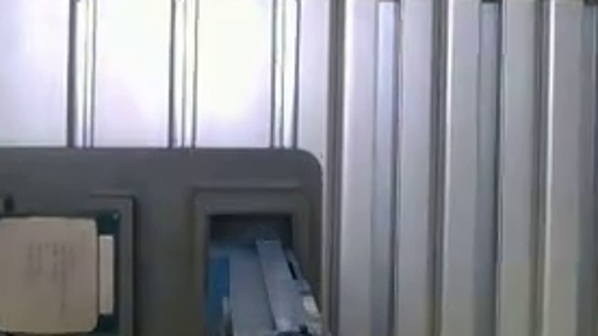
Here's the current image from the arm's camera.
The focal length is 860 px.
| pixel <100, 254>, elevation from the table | 2.4 cm. |
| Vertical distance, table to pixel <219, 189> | 1.5 cm. |
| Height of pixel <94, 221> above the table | 2.3 cm. |
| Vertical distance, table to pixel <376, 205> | 0.0 cm. |
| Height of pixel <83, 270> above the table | 2.5 cm. |
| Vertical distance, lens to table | 33.3 cm. |
